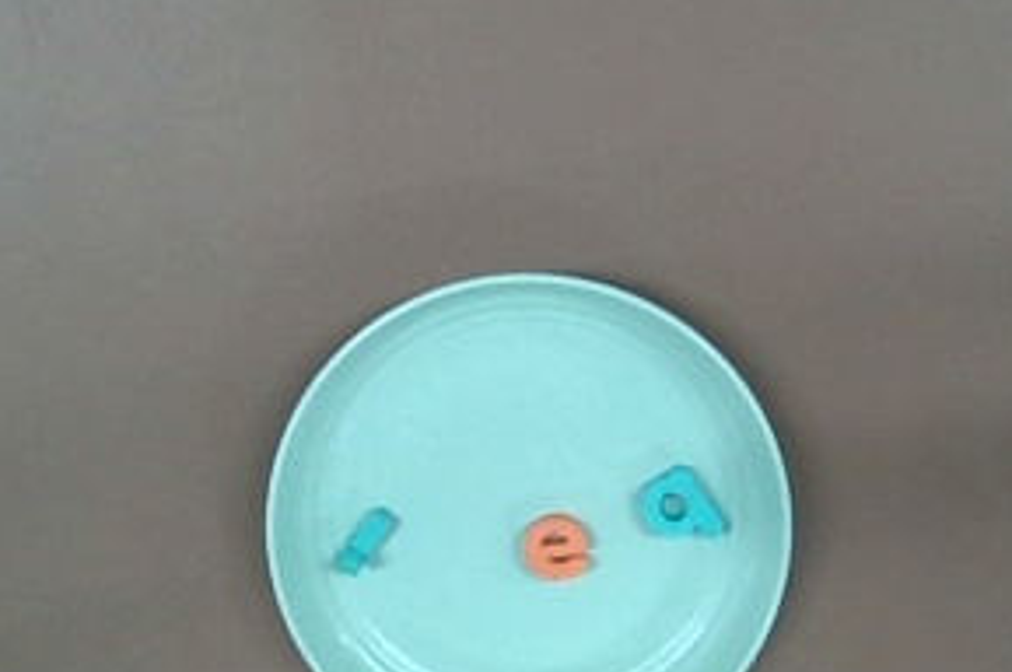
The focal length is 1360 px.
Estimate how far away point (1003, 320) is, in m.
0.522
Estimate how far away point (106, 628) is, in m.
0.546
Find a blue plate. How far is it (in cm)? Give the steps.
Pixel: (495, 407)
Edges: (267, 526), (789, 526)
Size in the image = 789 - 267 = 522 px
Actual size ≈ 19.8 cm
Depth = focal length · actual size / size in the image = 1360 · 19.8 / 522 = 51.6 cm
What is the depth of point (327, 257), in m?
0.523
